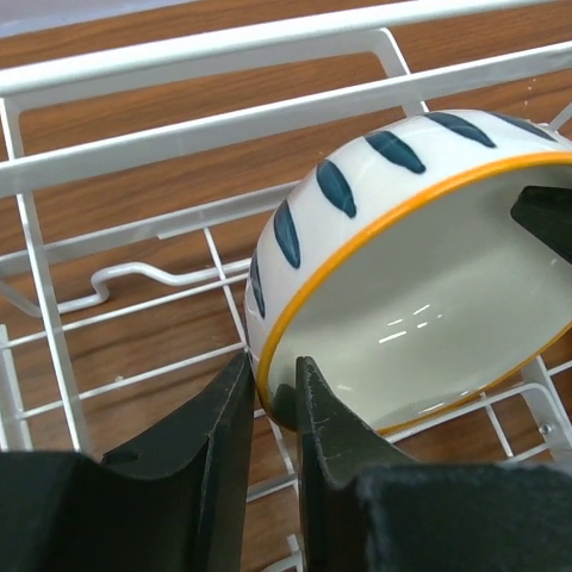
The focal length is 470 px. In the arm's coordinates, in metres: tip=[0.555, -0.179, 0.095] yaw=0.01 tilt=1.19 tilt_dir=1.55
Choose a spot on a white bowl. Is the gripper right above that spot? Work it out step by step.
White bowl: at (396, 273)
Spot straight below the gripper: (274, 366)
Offset right in the image: about 0.039 m
Offset up in the image: about 0.031 m
Image right, in the arm's axes = (cos(yaw), sin(yaw)) = (cos(0.01), sin(0.01)) = (1.000, 0.010)
Image up, in the arm's axes = (-sin(yaw), cos(yaw)) = (-0.010, 1.000)
Move = offset right * image right + offset up * image up = 0.039 * (1.000, 0.010) + 0.031 * (-0.010, 1.000) = (0.039, 0.031) m
Goal = tip + move = (0.555, -0.179) + (0.039, 0.031) = (0.594, -0.148) m
Length of the move = sqrt(0.039^2 + 0.031^2) = 0.050 m
Lined up (within 0.02 m)? 0.050 >= 0.02, so no
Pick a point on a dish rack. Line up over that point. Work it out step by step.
Dish rack: at (253, 124)
Spot straight below the gripper: (274, 366)
Offset right in the image: about -0.009 m
Offset up in the image: about 0.063 m
Image right, in the arm's axes = (cos(yaw), sin(yaw)) = (cos(0.01), sin(0.01)) = (1.000, 0.010)
Image up, in the arm's axes = (-sin(yaw), cos(yaw)) = (-0.010, 1.000)
Move = offset right * image right + offset up * image up = -0.009 * (1.000, 0.010) + 0.063 * (-0.010, 1.000) = (-0.010, 0.063) m
Goal = tip + move = (0.555, -0.179) + (-0.010, 0.063) = (0.545, -0.116) m
Length of the move = sqrt((-0.010)^2 + 0.063^2) = 0.064 m
Lined up to begin with (within 0.02 m)? 0.064 >= 0.02, so no
